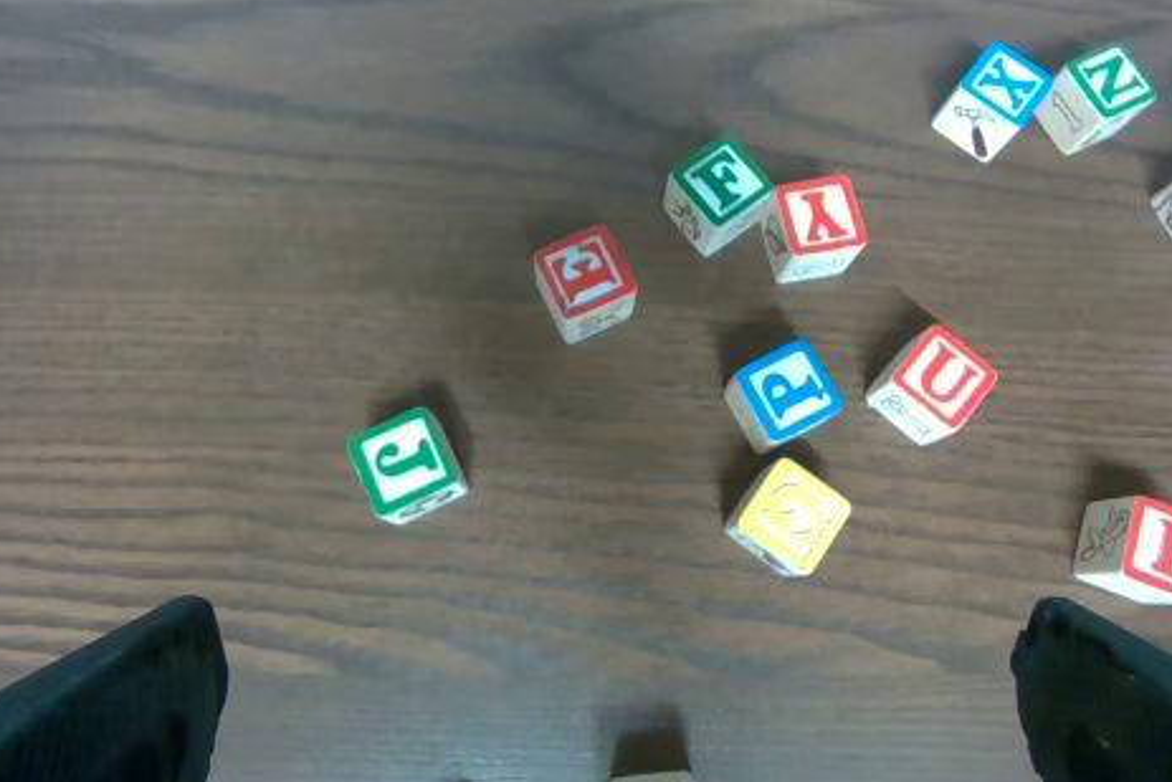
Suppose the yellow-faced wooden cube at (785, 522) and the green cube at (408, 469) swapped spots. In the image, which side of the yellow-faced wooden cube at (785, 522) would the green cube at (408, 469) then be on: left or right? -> Right
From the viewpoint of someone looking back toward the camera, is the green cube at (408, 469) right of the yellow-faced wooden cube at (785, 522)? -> Yes
